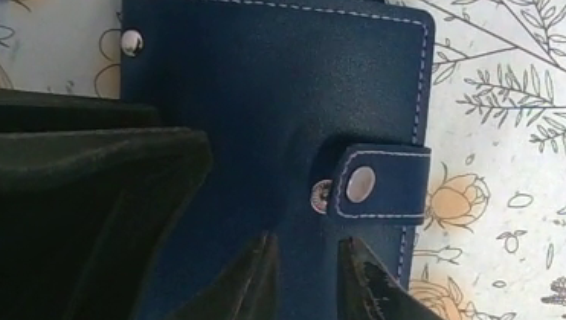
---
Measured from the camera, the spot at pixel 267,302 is 0.129 m away.
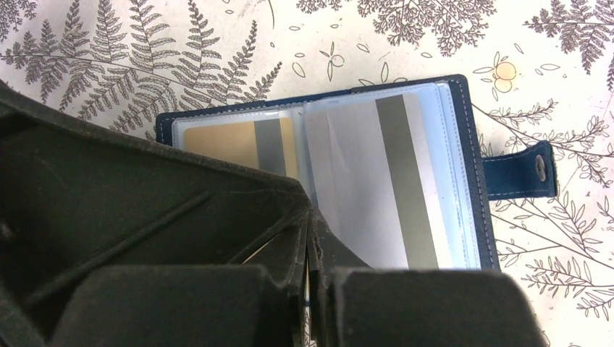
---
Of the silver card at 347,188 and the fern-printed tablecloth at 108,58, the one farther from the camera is the fern-printed tablecloth.
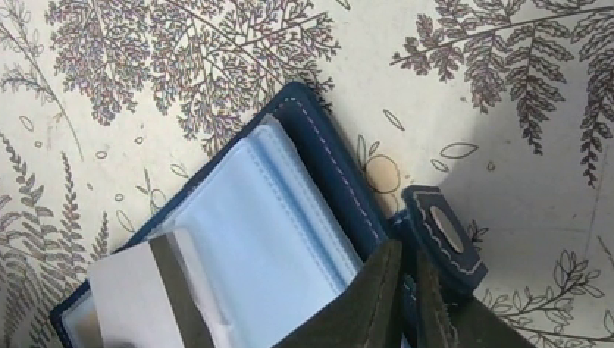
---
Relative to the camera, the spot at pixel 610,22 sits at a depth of 0.114 m.
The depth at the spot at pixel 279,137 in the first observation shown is 0.173 m.
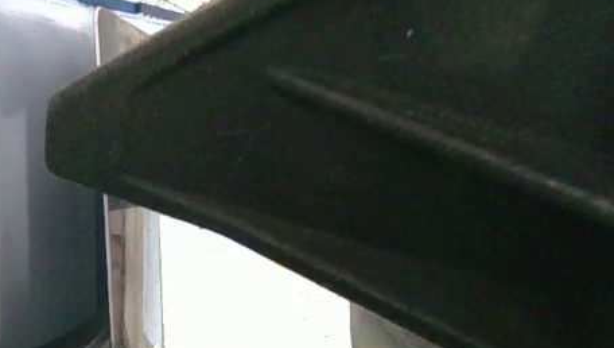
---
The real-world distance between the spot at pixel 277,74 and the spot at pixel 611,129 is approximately 0.038 m.
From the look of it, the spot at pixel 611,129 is 0.068 m from the camera.
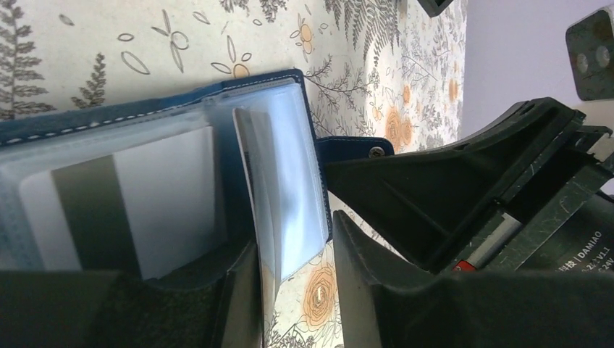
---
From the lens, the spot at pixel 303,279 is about 0.188 m away.
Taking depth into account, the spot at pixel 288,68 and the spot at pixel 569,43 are 0.151 m apart.
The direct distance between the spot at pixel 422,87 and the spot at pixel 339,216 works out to 0.302 m.
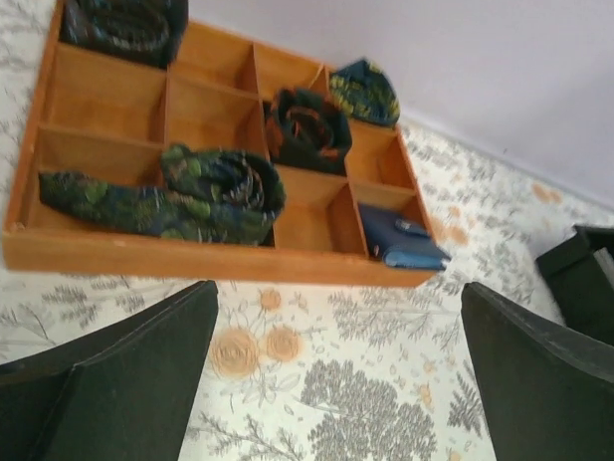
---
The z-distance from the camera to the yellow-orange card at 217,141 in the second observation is 0.153 m.
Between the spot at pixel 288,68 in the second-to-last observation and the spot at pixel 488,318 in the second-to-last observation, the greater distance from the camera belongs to the spot at pixel 288,68 in the second-to-last observation.
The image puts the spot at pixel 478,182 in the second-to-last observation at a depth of 0.155 m.
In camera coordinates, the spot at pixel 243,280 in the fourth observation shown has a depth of 0.209 m.
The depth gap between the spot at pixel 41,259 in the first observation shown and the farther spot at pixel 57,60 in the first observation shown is 0.062 m.
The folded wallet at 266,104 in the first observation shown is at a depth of 0.172 m.
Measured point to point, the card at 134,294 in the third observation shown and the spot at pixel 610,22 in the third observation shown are 0.164 m apart.
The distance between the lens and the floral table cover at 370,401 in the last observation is 0.353 m.
